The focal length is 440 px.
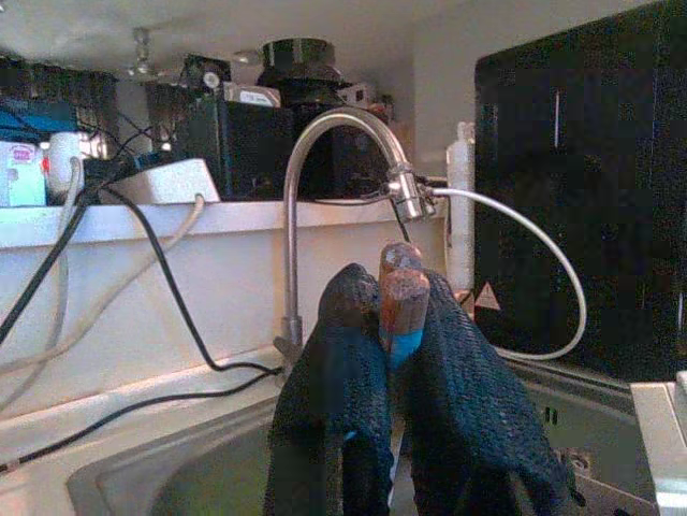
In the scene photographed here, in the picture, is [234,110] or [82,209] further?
[234,110]

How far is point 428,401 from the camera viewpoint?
0.07 metres

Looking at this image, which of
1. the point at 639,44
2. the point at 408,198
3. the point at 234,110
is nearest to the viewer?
the point at 408,198

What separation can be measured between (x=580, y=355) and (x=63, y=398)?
24.95 inches

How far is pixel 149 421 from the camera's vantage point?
1.578 feet

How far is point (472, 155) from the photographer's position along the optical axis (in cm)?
69.2

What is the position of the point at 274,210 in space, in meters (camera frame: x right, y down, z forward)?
(-0.096, -0.067, 0.569)

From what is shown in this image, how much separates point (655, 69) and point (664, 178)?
0.12 meters

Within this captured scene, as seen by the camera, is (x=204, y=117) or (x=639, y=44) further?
(x=204, y=117)

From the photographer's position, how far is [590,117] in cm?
54.2

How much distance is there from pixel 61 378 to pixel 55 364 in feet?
0.06

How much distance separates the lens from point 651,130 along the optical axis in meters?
0.50

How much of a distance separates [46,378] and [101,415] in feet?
0.22

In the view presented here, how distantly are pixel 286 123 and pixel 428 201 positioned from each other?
1.172 ft

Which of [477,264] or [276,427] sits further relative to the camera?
[477,264]

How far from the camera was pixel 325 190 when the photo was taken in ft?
2.30

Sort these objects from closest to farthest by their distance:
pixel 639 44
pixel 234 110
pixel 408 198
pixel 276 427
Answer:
1. pixel 276 427
2. pixel 408 198
3. pixel 639 44
4. pixel 234 110

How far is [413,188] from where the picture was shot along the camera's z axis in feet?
1.32

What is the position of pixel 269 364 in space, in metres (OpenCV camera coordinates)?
(-0.105, 0.140, 0.587)

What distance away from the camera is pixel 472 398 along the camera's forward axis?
61 millimetres

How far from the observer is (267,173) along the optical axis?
66.6 cm

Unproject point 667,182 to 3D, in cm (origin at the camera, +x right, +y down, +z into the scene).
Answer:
(37.1, -9.3, 49.8)

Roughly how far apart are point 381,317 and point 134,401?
502mm
